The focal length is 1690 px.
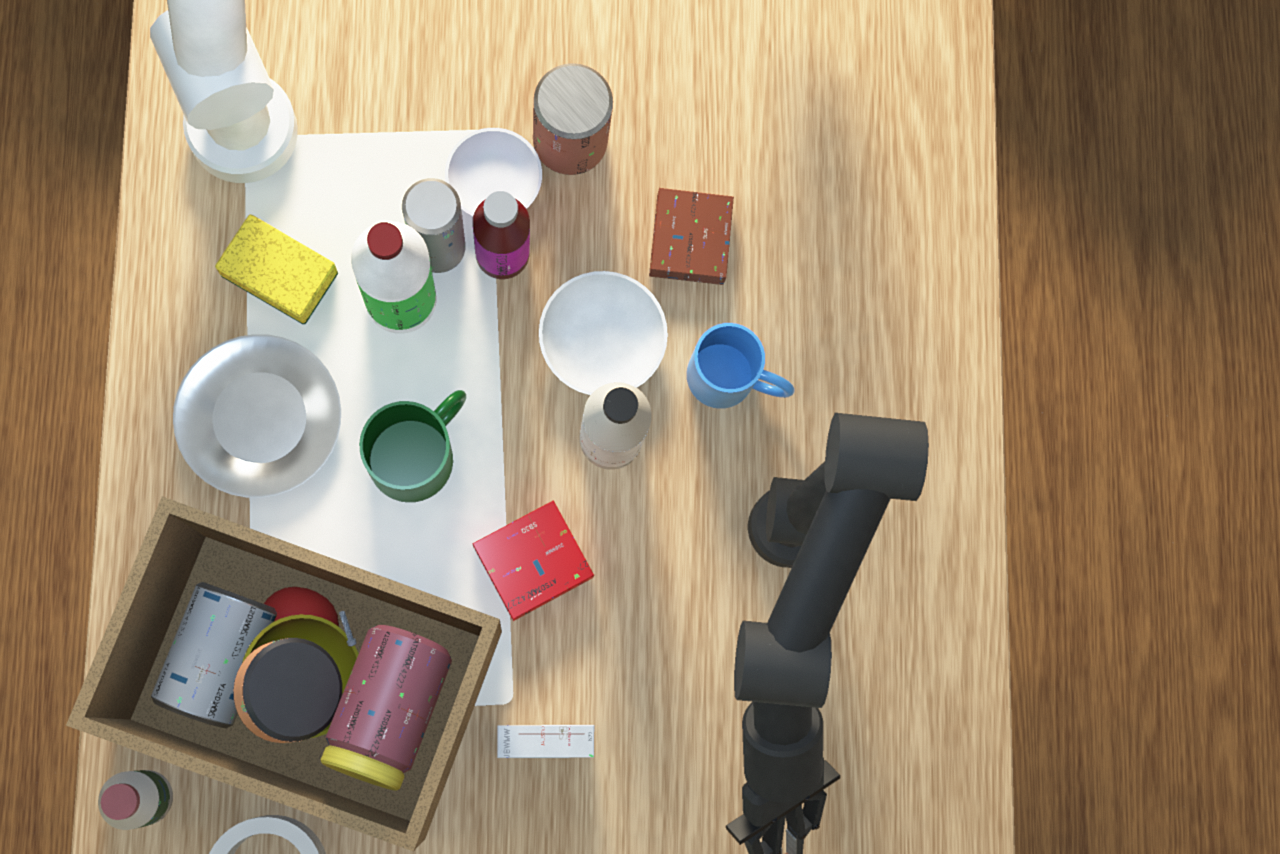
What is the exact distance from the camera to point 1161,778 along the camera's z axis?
2.232m

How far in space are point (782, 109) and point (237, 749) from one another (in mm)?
811

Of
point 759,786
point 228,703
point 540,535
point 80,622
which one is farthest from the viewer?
point 80,622

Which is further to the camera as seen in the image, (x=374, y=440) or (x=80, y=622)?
(x=80, y=622)

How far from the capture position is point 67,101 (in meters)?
2.297

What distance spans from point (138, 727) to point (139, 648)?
0.069 metres

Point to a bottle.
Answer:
[394,276]

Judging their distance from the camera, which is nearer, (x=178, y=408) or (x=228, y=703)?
(x=228, y=703)

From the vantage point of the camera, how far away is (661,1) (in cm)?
171.0

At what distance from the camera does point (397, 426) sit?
5.268 ft

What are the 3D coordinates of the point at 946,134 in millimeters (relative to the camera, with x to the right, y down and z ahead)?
(308, -294, 1705)

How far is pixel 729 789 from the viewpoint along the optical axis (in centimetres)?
157.2

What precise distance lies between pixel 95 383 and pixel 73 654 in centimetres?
35.4

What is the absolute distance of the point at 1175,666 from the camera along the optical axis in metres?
2.260

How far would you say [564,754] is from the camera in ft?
4.913

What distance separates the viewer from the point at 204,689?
1.430 metres

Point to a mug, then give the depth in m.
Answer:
(410, 448), 1.603 m

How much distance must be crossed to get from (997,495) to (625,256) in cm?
43.0

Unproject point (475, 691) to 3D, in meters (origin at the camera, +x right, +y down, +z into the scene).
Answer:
(-0.142, 0.228, 1.458)
